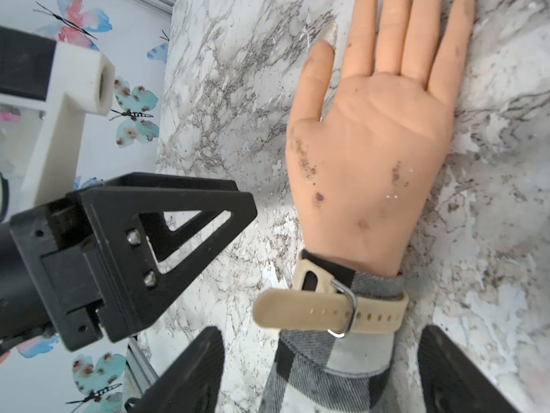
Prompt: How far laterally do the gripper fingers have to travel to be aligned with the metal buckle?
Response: It's 0.012 m right.

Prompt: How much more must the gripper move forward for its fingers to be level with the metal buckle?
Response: Approximately 0.030 m.

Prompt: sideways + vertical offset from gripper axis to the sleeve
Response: Adjust 0.007 m right and 0.045 m down.

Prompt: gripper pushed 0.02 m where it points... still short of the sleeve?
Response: no

